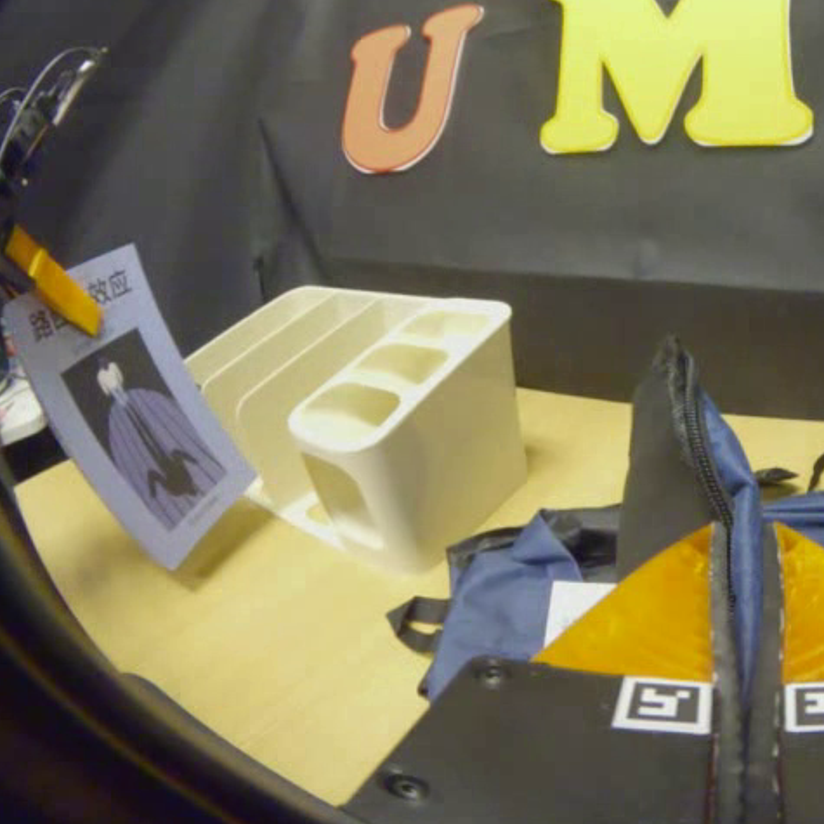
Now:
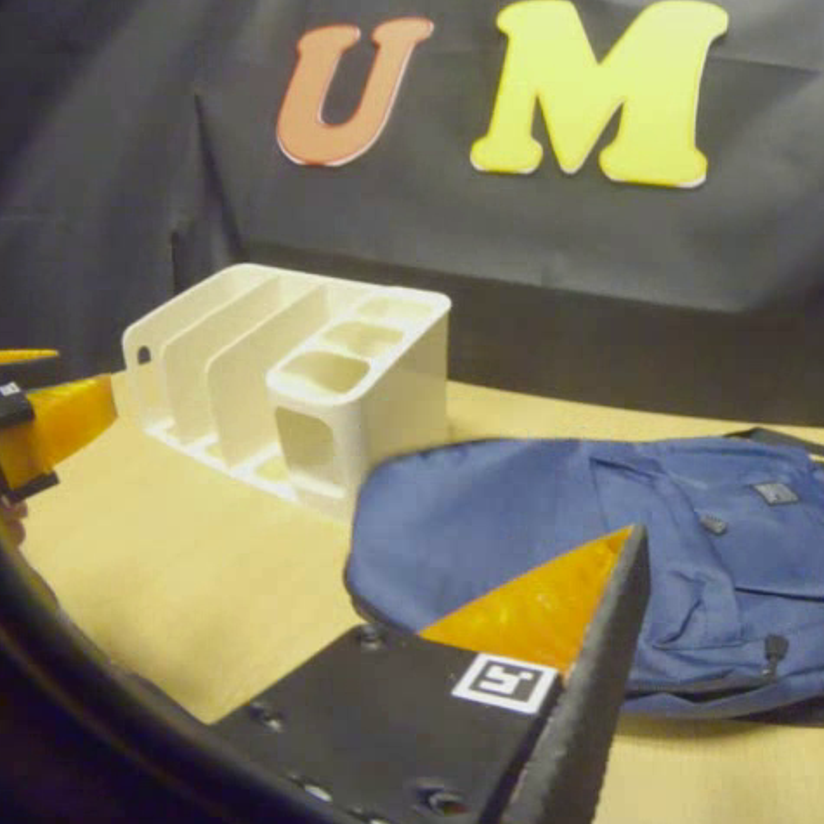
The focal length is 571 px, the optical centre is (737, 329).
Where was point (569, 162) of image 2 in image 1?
[650, 131]
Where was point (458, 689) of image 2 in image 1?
on the gripper
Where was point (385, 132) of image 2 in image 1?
[449, 127]
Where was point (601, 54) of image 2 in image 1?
[668, 6]
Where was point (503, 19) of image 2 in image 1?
out of view
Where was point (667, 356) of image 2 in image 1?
[793, 352]
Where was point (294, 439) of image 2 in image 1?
[326, 484]
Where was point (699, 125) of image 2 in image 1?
[797, 71]
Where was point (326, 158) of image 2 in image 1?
[393, 164]
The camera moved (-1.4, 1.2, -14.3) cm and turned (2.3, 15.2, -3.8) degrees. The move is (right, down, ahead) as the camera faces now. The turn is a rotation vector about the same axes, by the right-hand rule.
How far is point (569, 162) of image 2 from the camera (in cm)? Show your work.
Same point in image 1: (650, 131)
Lens distortion: too large to triangulate
Depth: about 74.4 cm
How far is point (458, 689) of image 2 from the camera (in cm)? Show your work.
Same point in image 1: it moves with the camera, so can't triangulate
Depth: about 5.8 cm
